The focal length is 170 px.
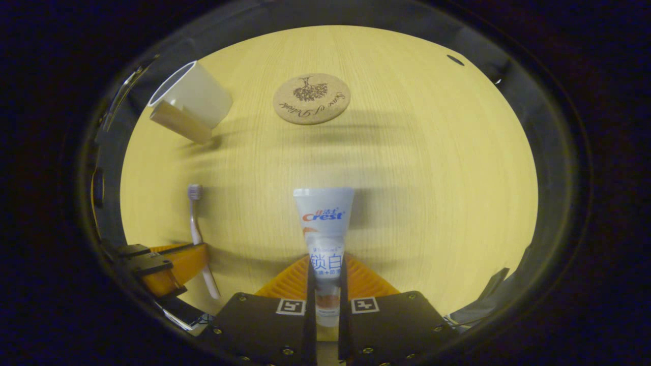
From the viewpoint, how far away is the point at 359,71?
0.572 feet

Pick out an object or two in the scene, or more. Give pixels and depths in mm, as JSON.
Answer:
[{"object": "toothpaste", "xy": [324, 223], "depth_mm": 117}, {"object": "round cork coaster", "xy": [311, 98], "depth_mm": 167}]

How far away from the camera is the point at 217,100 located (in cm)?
14.1

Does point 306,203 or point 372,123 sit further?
point 372,123

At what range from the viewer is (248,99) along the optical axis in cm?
17.8

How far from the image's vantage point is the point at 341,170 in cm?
15.7

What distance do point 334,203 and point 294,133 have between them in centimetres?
10.1

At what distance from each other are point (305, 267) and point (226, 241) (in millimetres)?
106

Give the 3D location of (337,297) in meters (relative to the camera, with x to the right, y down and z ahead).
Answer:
(0.011, 0.113, 0.116)

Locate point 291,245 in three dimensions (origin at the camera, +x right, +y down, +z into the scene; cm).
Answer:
(-3.5, 6.6, 15.1)

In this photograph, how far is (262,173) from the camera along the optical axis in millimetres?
162

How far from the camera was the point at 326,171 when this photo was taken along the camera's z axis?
15.8cm

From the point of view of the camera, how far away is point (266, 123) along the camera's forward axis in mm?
170

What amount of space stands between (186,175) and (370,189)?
0.244 meters

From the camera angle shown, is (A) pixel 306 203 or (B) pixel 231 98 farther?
(B) pixel 231 98

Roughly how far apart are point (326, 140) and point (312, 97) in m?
0.068

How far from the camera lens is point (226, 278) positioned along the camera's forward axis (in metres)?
0.150

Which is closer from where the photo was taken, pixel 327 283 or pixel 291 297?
pixel 291 297
